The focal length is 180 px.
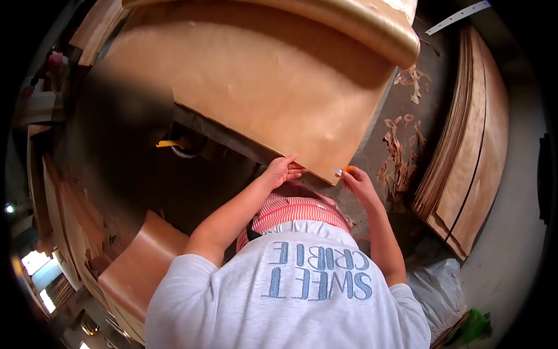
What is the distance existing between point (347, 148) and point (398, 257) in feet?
1.147

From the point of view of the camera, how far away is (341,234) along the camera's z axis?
1.125 ft

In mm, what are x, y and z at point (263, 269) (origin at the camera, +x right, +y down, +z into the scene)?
(-19, 110, 196)

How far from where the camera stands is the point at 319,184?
0.555 metres

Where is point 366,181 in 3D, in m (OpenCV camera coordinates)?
(0.216, 0.007, 0.404)

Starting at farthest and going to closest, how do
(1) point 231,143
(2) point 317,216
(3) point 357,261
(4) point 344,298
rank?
1. (1) point 231,143
2. (2) point 317,216
3. (3) point 357,261
4. (4) point 344,298

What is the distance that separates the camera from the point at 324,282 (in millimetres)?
190

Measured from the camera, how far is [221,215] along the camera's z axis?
0.354m

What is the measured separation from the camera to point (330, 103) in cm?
48.6

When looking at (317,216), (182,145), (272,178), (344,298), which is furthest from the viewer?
(182,145)

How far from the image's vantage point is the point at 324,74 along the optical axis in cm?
46.5

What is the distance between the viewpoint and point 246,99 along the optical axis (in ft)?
1.573

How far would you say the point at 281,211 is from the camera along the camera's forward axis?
1.391 feet

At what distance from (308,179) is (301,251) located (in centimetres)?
34.4

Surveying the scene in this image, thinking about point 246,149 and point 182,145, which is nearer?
point 246,149

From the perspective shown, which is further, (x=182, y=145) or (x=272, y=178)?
(x=182, y=145)

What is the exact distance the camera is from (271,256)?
21.4 cm

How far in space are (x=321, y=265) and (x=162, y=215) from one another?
1.639 metres

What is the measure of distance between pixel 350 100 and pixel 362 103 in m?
0.042

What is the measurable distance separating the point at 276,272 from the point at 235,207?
212 millimetres

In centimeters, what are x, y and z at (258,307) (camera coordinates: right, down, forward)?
(-2.2, 13.8, 15.6)

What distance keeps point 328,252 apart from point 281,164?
0.274 meters

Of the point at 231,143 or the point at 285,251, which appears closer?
the point at 285,251
